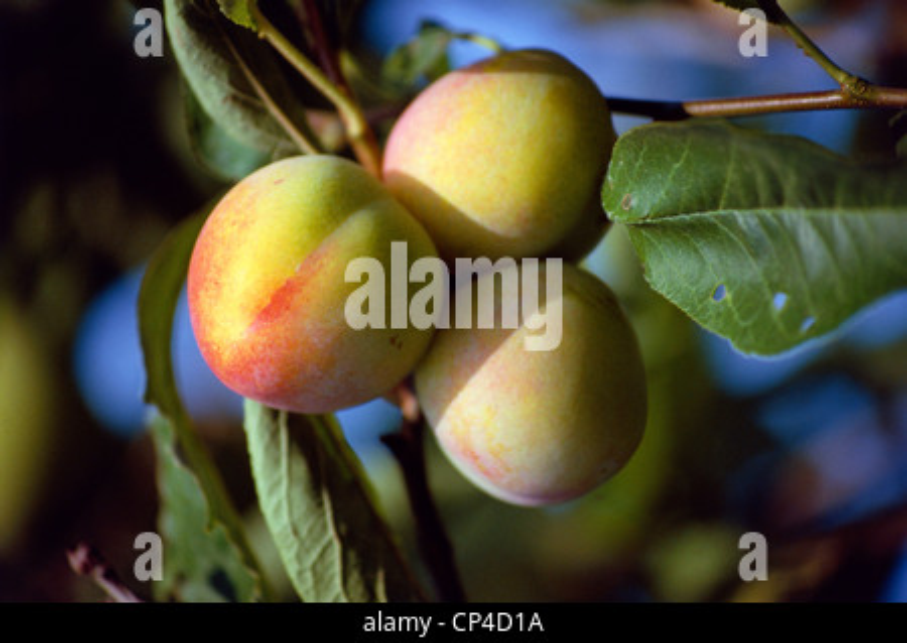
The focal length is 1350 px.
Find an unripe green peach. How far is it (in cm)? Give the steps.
Position in the image: (301, 287)
Opposite edges: (299, 412), (303, 158)
Size in pixels = sqrt((303 - 299)^2 + (412 - 158)^2) = 254 px
Actual size ≈ 4.6 cm
Distance from the camera = focal length * actual size / size in pixels = 1350 * 4.6 / 254 = 24.4 cm
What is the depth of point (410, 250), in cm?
25.0
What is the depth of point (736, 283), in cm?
22.6
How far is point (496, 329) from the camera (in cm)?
25.6
